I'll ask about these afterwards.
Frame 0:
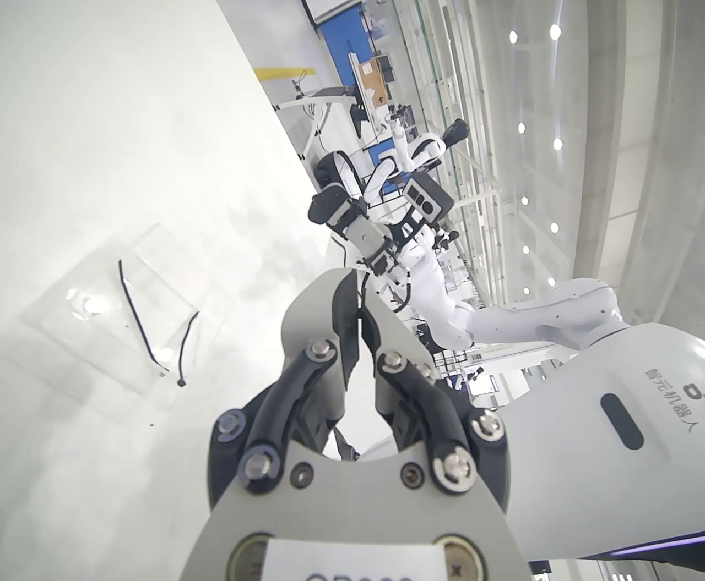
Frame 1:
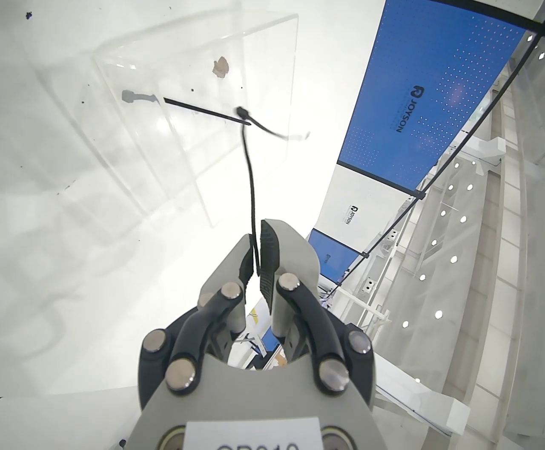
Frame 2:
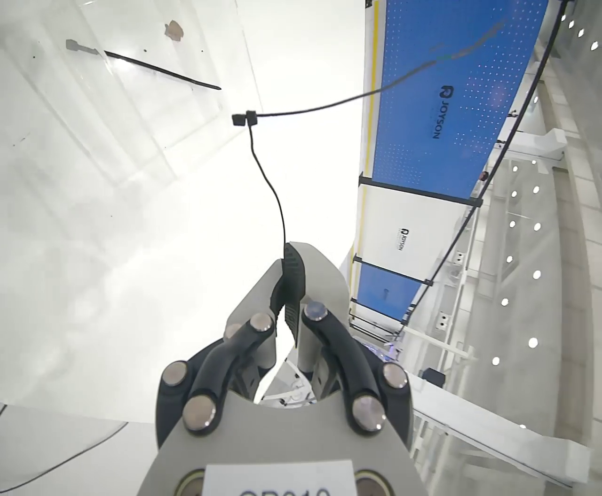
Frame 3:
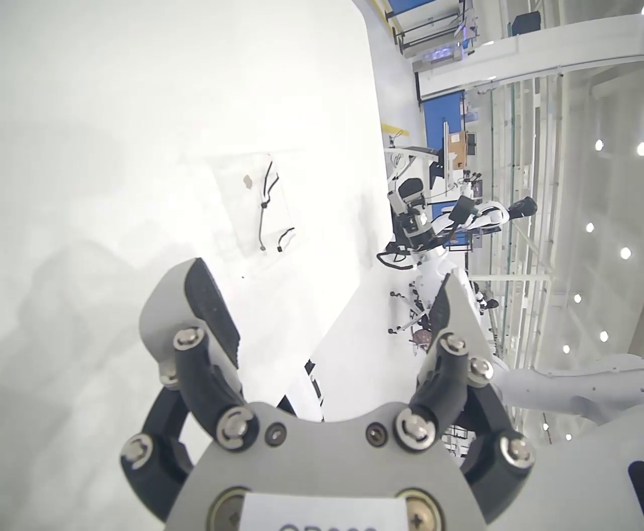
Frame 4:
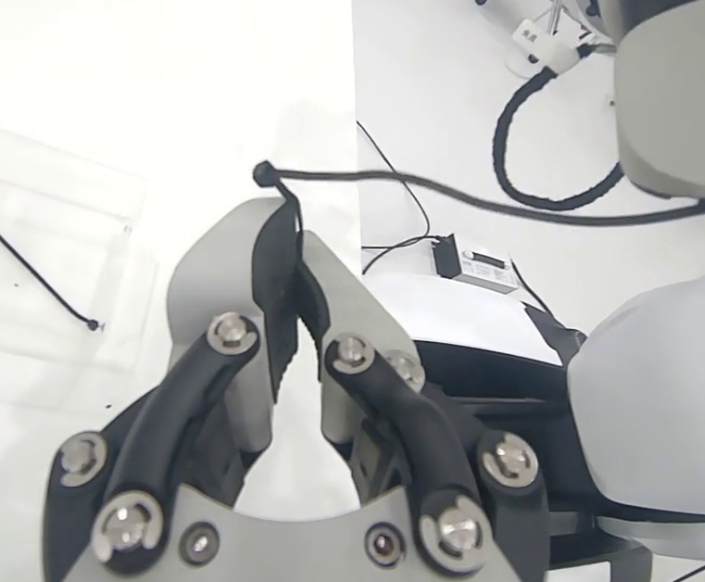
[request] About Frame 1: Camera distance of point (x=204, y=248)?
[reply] About 0.24 meters.
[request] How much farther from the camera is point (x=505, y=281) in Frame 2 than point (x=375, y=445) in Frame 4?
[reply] 3.85 meters.
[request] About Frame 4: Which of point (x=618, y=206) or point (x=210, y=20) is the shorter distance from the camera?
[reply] Point (x=210, y=20).
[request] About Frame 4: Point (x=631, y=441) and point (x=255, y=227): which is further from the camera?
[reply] Point (x=631, y=441).
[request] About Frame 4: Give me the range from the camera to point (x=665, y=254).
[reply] About 2.33 meters.
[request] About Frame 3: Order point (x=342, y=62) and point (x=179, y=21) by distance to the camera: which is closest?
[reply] Point (x=179, y=21).
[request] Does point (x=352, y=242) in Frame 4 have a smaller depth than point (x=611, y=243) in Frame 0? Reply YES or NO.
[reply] YES.
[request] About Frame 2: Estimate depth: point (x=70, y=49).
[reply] About 0.11 meters.
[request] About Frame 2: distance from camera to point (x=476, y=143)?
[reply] About 1.58 meters.
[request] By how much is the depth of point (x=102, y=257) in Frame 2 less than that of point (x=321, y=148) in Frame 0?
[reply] 2.83 meters.
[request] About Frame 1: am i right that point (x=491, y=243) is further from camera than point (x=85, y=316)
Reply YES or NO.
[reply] YES.
